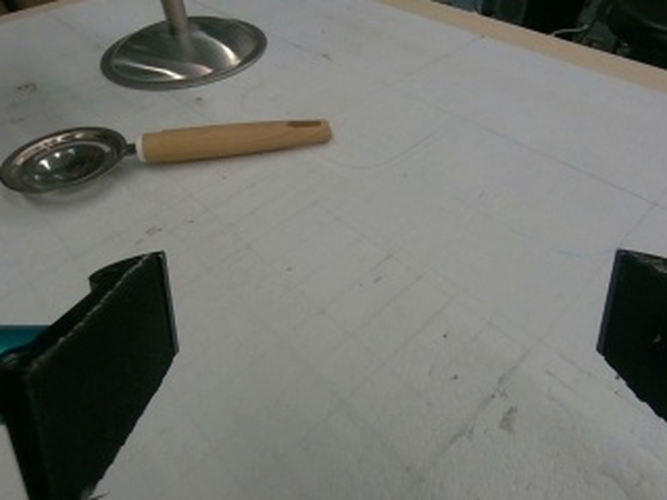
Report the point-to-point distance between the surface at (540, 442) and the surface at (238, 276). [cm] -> Around 14.9 cm.
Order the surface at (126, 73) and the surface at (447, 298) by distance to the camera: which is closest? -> Pretty sure it's the surface at (447, 298).
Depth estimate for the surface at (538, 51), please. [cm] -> Depth: 39.0 cm.
